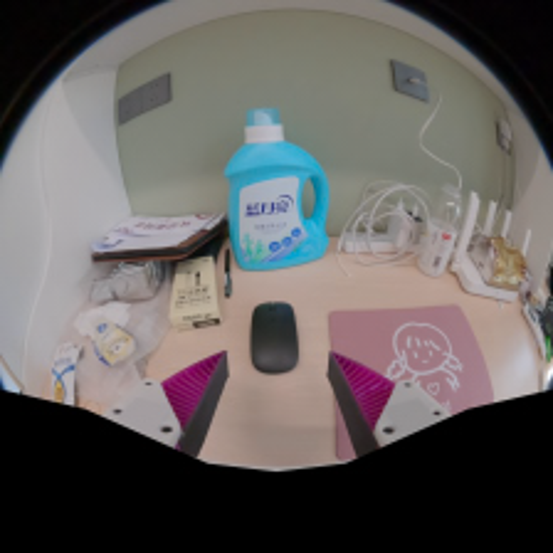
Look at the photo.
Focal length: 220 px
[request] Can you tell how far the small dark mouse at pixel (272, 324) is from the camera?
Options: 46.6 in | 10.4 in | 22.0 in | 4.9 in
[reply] 10.4 in
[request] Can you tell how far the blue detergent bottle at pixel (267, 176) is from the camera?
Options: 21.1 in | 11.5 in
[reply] 11.5 in
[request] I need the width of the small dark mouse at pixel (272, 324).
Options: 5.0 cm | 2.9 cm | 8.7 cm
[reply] 5.0 cm
